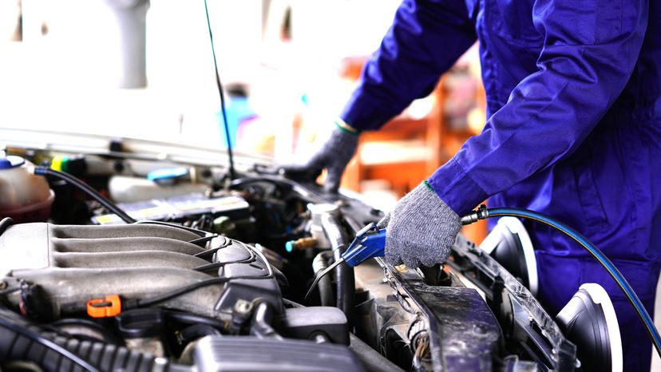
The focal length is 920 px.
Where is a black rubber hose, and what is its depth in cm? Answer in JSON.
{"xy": [341, 269], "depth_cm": 134.7}
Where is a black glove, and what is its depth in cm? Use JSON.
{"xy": [326, 160], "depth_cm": 193.6}
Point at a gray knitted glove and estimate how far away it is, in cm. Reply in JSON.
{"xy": [420, 229], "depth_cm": 131.7}
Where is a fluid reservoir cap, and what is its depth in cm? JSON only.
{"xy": [167, 174], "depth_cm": 177.5}
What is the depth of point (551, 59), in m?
1.321
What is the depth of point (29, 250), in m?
1.199
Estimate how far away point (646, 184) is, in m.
1.466
